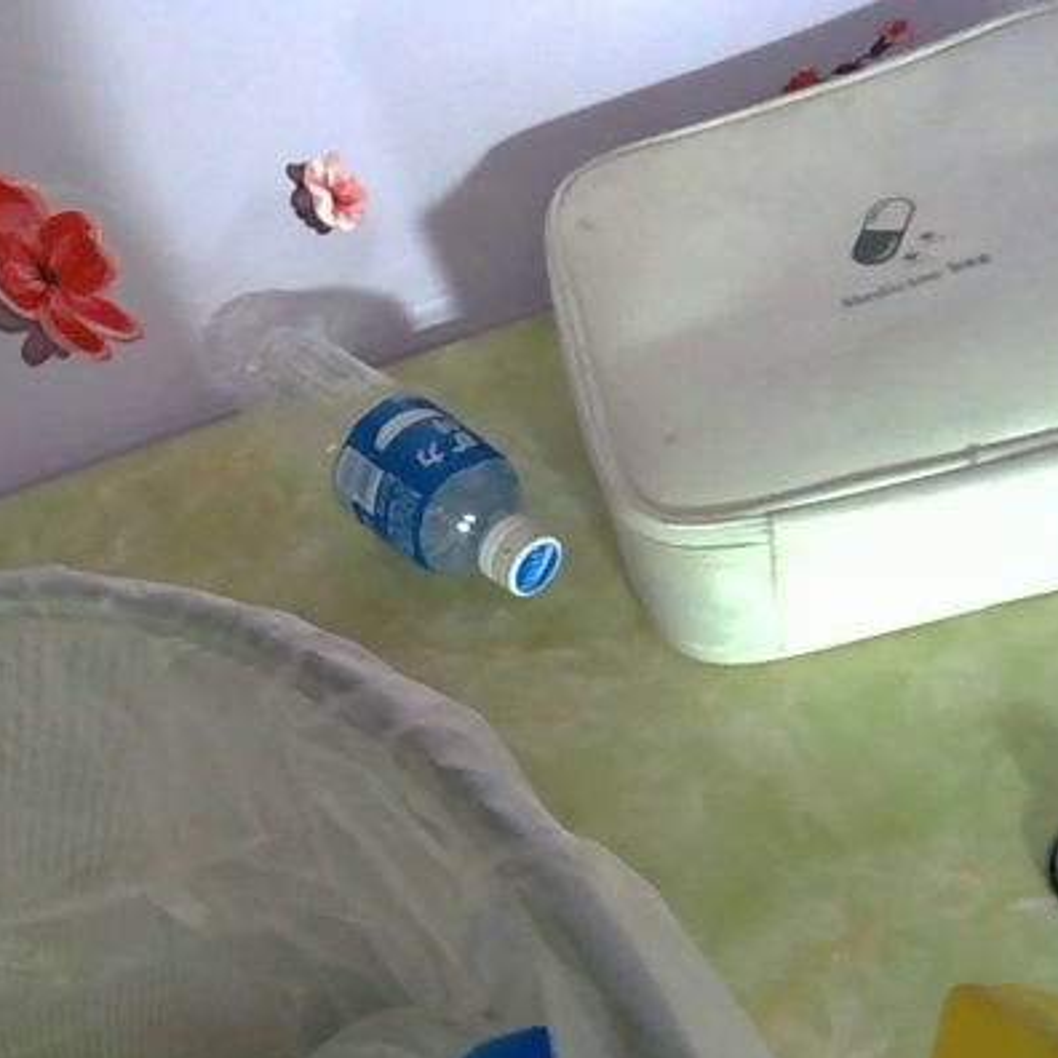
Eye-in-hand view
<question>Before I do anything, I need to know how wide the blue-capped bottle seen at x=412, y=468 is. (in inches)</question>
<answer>2.5 inches or so.</answer>
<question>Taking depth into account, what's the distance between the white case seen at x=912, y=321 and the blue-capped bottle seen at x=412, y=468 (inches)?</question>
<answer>~8.0 inches</answer>
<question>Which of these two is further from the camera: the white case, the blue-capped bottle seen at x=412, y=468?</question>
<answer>The blue-capped bottle lies farther out.</answer>
